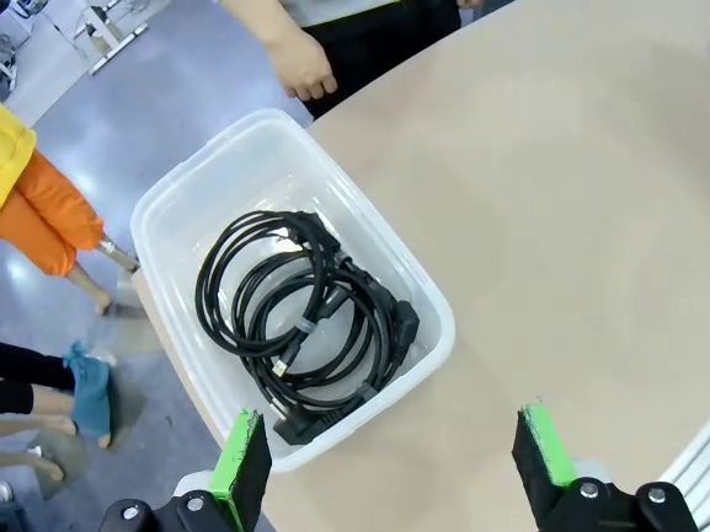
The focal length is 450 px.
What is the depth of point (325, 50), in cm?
68.1
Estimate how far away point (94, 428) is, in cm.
133.1
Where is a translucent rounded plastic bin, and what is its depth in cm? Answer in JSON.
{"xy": [263, 162], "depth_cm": 48.7}
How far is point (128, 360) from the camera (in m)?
1.503
